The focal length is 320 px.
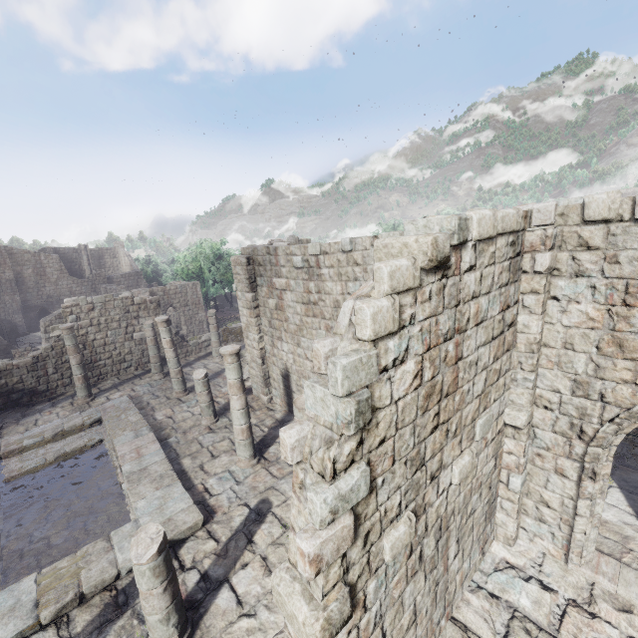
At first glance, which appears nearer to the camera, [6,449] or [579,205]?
[579,205]

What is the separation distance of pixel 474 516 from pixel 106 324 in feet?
65.4

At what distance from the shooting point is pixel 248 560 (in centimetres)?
713

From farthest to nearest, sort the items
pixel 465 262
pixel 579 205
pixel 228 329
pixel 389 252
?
pixel 228 329 → pixel 579 205 → pixel 465 262 → pixel 389 252

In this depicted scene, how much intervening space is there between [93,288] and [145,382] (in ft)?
114

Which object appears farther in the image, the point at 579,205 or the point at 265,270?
the point at 265,270

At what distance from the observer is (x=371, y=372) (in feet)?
10.9

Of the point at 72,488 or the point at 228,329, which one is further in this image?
the point at 228,329

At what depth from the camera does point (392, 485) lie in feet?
12.9

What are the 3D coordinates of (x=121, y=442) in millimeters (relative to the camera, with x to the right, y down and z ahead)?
(-7153, 4450, 11531)

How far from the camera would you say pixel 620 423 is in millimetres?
5148

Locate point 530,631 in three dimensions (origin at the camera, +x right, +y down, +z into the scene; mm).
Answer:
(3575, 5273, 5383)

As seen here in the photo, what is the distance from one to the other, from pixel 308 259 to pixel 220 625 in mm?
9004

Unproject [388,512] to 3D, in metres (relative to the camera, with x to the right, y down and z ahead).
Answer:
(0.86, 2.40, 3.95)

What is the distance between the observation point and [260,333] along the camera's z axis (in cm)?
1355

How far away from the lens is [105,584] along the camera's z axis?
265 inches

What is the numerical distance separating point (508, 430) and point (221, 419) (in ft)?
34.9

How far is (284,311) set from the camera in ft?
39.5

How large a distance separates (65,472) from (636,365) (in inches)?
622

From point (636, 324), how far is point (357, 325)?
4.64m

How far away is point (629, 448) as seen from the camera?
31.3 ft

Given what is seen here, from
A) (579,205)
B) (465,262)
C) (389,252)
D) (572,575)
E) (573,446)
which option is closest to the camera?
(389,252)

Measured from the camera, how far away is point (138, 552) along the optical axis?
17.0ft
